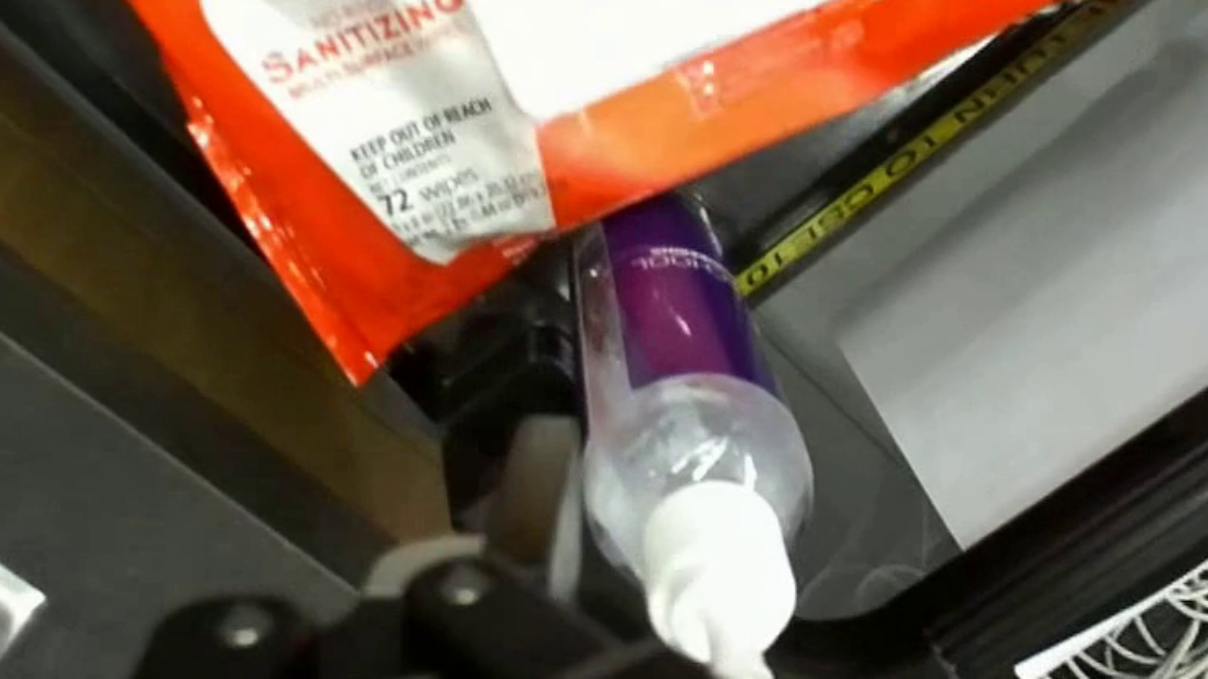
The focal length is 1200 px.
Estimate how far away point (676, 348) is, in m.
0.265
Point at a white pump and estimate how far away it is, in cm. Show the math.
Pixel: (717, 557)
Edge pixels: (648, 619), (794, 604)
Size in the image = √((794 - 648)² + (619 - 604)²) = 147 px
Real size ≈ 2.6 cm
Distance from the camera = focal length × real size / size in the image = 1200 × 2.6 / 147 = 21.2 cm
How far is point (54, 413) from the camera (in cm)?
32.8
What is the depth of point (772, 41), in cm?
29.6
